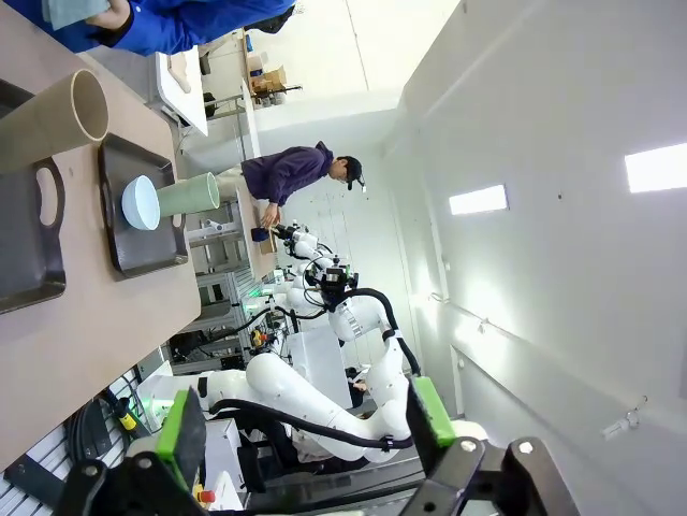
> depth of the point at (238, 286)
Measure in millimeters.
2560 mm.
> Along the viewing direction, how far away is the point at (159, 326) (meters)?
0.806 m.
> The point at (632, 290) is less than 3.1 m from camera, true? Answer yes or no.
Yes.
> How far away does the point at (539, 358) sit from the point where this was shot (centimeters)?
240.8 cm.
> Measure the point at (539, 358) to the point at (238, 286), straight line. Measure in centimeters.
213.2 cm.
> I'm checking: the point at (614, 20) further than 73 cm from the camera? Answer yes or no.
Yes.
